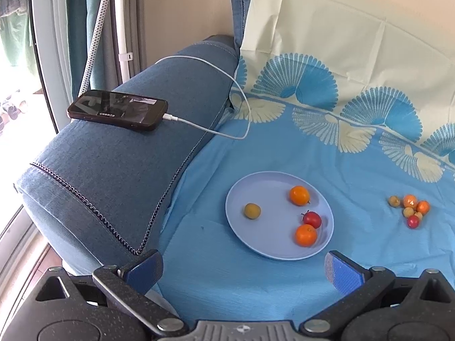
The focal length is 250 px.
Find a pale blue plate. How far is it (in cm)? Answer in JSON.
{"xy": [268, 235], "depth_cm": 40.5}
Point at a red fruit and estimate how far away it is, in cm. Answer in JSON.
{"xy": [311, 218], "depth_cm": 41.7}
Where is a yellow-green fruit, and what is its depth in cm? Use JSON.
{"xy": [251, 210], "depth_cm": 41.4}
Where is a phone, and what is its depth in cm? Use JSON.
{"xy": [138, 112], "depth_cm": 32.5}
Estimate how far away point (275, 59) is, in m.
0.622
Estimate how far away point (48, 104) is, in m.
0.747
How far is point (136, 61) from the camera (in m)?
0.844
